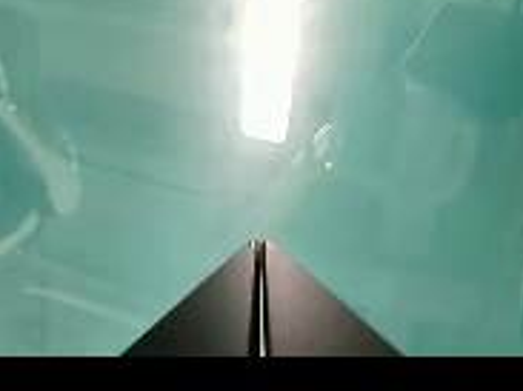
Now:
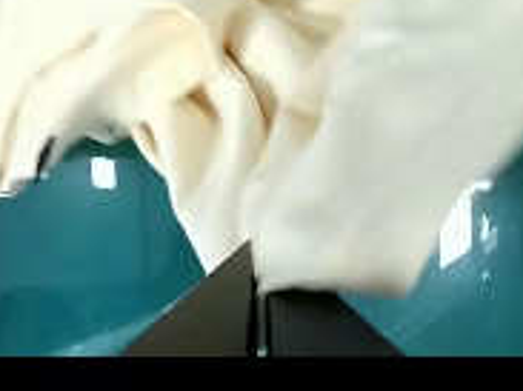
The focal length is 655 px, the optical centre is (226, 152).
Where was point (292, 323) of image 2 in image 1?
on the gripper
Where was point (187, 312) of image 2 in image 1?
on the gripper
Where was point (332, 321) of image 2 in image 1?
on the gripper
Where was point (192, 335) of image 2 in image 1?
on the gripper
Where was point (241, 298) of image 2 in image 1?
on the gripper
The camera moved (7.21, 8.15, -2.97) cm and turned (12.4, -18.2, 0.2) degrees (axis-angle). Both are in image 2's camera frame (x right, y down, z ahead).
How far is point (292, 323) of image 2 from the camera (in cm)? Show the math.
Match in image 1: it moves with the camera, so can't triangulate
Estimated depth ≈ 11.8 cm
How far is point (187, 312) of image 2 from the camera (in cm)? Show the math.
Match in image 1: it moves with the camera, so can't triangulate
Estimated depth ≈ 12.2 cm
